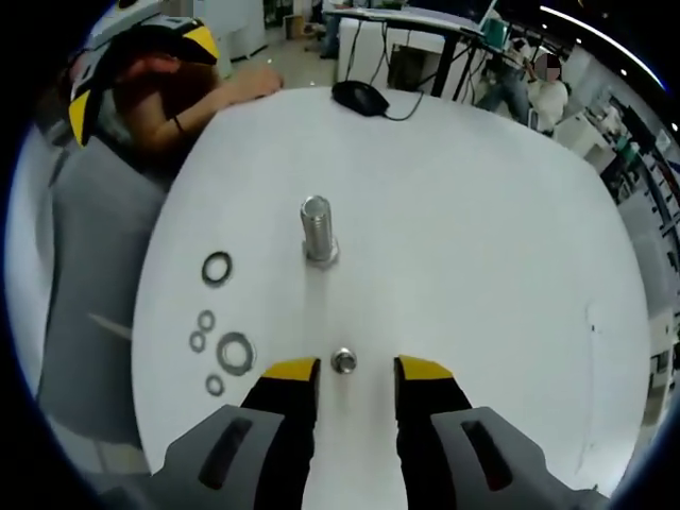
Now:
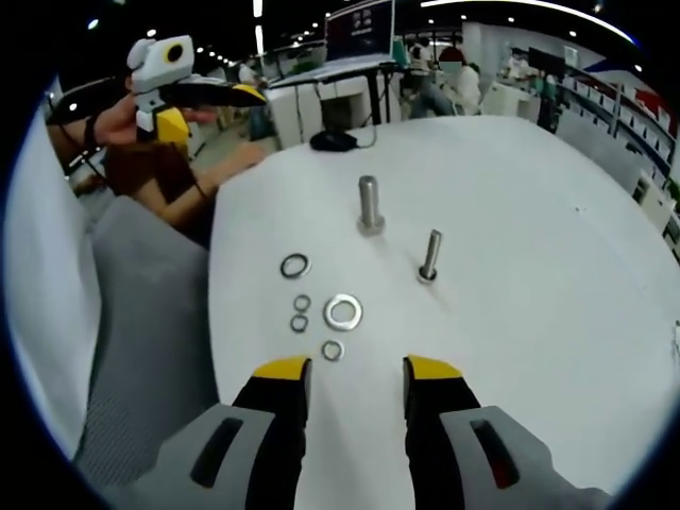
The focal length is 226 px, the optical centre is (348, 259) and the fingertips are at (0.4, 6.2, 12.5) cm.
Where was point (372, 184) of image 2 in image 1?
[321, 219]
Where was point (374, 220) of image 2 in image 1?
[317, 256]
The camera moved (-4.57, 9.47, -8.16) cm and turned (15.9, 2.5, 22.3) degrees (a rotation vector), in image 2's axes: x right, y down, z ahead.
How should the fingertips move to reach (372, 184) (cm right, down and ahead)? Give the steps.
Match in image 1: (321, 219)
Lens distortion: small
Corrected for the turn = (321, 219) rotated by (-15.9, -2.5, -22.3) degrees = (310, 296)
Shift in y = 296 − 184 = 112 px
Pixels from centre = 296 − 259 = 37 px
Depth = (focal length × move down − pixels from centre × move ahead) / shift = (226 × 9.47 − 37 × (-8.16)) / 112 = (2140.22 − (-301.92)) / 112 = 2442.14 / 112 = 21.8 cm
Right of the camera ≈ 2.4 cm
Down from the camera ≈ -7.6 cm
Offset = (right, down, depth) − fingertips = (2.4, -7.6, 21.8) − (0.4, 6.2, 12.5) = (2.0, -13.8, 9.3) cm
Would the fingertips close on that exact spot? no
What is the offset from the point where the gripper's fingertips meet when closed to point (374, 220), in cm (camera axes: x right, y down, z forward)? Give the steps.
Match in image 1: (317, 256)
Lens distortion: small
Corrected for the turn = (317, 256) rotated by (-15.9, -2.5, -22.3) degrees = (319, 334)
Shift in y = 334 − 220 = 114 px
Pixels from centre = 334 − 259 = 75 px
Depth = (focal length × move down − pixels from centre × move ahead) / shift = (226 × 9.47 − 75 × (-8.16)) / 114 = (2140.22 − (-612)) / 114 = 2752.22 / 114 = 24.1 cm
Right of the camera = (x − centre x) × depth / focal length = (374 − 348) × 24.1 / 226 = 2.8 cm
Down from the camera = (y − centre y) × depth / focal length = (220 − 259) × 24.1 / 226 = -4.2 cm
Offset = (right, down, depth) − fingertips = (2.8, -4.2, 24.1) − (0.4, 6.2, 12.5) = (2.4, -10.4, 11.6) cm
Would the fingertips close on that exact spot? no
